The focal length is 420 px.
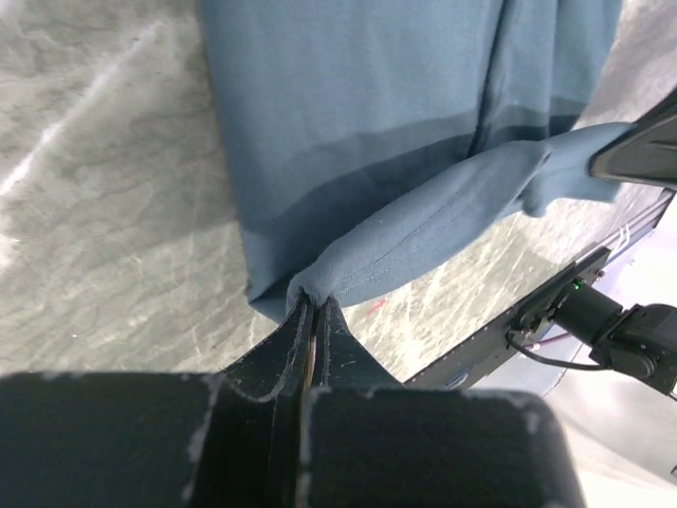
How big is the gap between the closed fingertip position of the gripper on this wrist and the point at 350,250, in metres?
0.027

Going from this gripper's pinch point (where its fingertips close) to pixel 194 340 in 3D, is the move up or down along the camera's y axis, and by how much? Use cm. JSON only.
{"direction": "down", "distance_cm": 2.2}

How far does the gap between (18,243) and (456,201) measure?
17.0 cm

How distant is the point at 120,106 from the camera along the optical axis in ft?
0.404

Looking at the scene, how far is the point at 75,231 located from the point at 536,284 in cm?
45.4

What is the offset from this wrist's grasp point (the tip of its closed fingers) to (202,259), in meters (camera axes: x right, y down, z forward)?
(-0.050, -0.016, 0.022)

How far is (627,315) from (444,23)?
17.81 inches

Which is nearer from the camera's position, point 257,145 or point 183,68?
point 183,68

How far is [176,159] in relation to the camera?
0.142 meters

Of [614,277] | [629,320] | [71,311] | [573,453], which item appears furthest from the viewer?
[573,453]

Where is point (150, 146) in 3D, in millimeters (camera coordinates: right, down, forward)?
(-61, -36, 135)

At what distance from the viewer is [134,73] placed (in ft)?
0.396

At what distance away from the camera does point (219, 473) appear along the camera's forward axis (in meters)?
0.039

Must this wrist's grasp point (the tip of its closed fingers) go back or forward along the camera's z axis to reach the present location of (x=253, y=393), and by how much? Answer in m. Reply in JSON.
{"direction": "back", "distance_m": 0.081}

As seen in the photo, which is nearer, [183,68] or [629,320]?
[183,68]

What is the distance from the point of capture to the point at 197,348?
0.198 meters

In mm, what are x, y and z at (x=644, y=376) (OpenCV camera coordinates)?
(321, 125, 427)

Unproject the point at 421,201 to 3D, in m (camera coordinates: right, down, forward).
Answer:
(0.037, -0.024, 0.183)

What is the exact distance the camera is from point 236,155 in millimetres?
152

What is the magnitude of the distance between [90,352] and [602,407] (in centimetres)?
114.3

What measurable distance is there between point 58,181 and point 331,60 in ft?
0.333

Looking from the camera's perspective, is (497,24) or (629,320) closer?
(497,24)

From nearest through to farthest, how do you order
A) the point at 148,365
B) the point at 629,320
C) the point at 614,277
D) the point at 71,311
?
1. the point at 71,311
2. the point at 148,365
3. the point at 629,320
4. the point at 614,277

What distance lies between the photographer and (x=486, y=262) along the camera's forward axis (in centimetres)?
34.7

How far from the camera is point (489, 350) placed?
18.86 inches

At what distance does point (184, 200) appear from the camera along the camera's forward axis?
6.00 inches

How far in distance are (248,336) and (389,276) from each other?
8.2 centimetres
